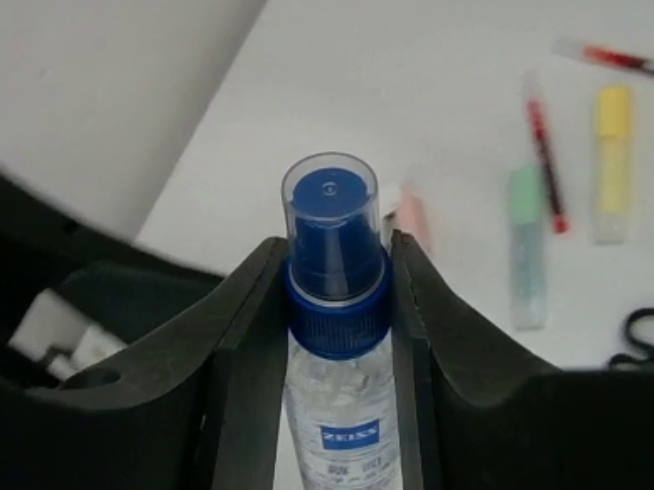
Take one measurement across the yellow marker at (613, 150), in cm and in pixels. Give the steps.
Actual size: about 11.5 cm
Edge pixels: (612, 243), (614, 86)
Apparent size = sqrt((614 - 612)^2 + (243 - 86)^2) = 157 px
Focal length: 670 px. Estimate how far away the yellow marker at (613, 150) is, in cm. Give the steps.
Distance = focal length * actual size / apparent size = 670 * 11.5 / 157 = 49.1 cm
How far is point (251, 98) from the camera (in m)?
0.761
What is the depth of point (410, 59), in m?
0.637
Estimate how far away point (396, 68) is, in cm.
64.2
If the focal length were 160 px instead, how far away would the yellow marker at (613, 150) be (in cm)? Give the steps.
Distance = focal length * actual size / apparent size = 160 * 11.5 / 157 = 11.7 cm
